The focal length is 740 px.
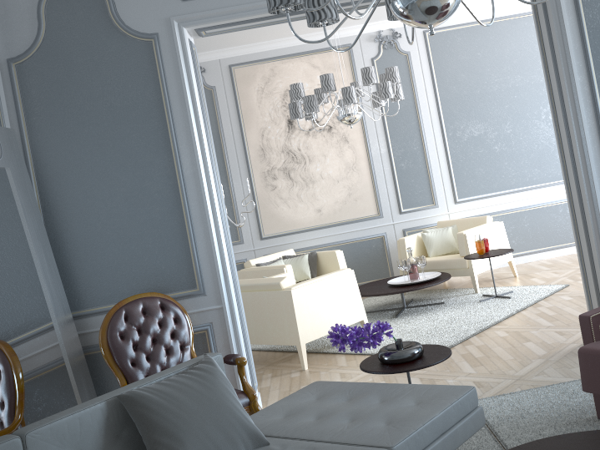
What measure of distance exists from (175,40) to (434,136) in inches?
166

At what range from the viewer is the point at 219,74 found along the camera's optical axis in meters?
7.61

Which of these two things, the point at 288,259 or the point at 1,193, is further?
the point at 288,259

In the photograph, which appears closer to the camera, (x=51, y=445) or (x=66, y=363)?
(x=51, y=445)

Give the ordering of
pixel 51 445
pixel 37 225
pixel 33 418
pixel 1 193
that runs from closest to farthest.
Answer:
pixel 51 445
pixel 33 418
pixel 1 193
pixel 37 225

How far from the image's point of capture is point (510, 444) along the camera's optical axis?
10.2ft

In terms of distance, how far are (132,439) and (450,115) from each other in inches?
230

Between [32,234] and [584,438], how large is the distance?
2707 mm

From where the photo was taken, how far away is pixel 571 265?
703 cm

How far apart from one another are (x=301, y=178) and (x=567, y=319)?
3382 millimetres

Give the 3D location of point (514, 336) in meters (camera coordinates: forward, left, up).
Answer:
(4.85, -1.41, -0.73)

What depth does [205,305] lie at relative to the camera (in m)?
4.07

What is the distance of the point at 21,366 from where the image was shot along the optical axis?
3.26 metres

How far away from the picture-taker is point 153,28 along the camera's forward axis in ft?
13.1

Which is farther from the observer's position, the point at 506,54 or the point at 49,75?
the point at 506,54

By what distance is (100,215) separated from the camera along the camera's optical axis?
4.05 m

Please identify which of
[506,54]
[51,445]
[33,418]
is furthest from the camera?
[506,54]

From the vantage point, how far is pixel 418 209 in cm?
766

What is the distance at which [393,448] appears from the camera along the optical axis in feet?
7.81

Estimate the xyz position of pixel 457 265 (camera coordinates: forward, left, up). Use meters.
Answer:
(6.60, -1.41, -0.36)

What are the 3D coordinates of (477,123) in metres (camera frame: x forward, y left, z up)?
(7.62, -1.86, 1.05)

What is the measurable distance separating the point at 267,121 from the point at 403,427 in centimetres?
544

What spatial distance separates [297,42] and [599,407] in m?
5.31
